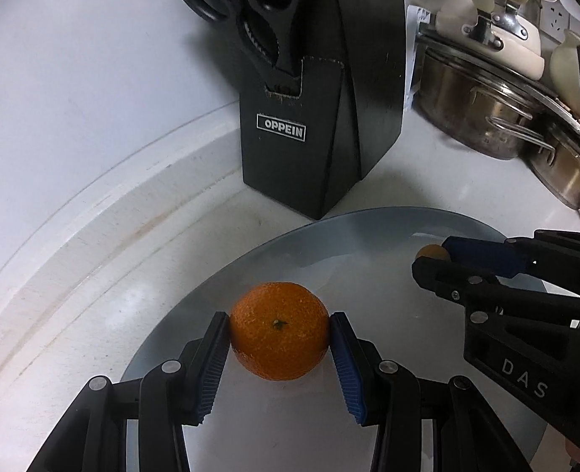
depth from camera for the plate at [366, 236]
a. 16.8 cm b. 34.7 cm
a

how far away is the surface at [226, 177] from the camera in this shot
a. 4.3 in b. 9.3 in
b

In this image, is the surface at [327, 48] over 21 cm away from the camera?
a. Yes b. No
b

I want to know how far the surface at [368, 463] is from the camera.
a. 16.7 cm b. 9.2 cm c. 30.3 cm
b

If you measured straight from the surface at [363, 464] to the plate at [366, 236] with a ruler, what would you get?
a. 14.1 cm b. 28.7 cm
a

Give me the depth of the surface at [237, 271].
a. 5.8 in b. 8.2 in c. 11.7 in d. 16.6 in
a

